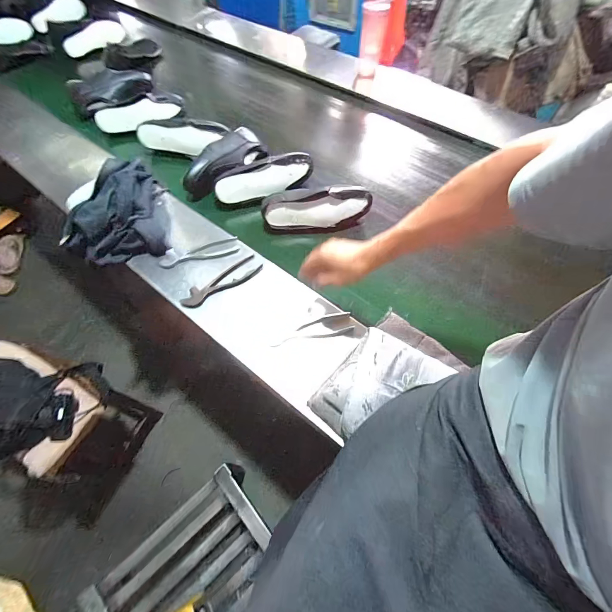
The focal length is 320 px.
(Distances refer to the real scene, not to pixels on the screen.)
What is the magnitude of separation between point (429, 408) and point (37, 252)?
86.34 inches

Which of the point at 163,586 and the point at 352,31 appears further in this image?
the point at 352,31

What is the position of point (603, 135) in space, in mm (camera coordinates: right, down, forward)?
(201, -116, 214)

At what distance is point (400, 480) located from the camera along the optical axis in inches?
15.47

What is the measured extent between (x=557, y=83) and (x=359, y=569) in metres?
1.624

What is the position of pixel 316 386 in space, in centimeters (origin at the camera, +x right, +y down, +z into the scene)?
(2.0, 15.8, 61.5)

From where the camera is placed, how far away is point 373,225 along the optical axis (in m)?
0.855

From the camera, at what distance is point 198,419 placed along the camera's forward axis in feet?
4.296

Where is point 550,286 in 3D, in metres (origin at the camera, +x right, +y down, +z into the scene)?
(0.546, -0.044, 0.704)

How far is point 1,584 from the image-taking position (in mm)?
479

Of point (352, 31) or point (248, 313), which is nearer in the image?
point (248, 313)

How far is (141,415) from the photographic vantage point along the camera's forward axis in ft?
4.054

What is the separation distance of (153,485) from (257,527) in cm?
51.3

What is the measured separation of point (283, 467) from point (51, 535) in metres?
0.819

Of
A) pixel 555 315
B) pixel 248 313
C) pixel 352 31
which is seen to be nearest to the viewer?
pixel 555 315

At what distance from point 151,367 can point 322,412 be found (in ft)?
3.683

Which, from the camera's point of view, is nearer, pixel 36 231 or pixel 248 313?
pixel 248 313

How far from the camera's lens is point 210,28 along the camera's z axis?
1.538 meters

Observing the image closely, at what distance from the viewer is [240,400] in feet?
4.644

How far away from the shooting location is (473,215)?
406 mm

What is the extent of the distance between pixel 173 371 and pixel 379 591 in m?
1.295

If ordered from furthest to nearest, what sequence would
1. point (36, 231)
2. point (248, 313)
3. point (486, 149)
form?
point (36, 231) > point (486, 149) > point (248, 313)

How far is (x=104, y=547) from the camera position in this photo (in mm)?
1056
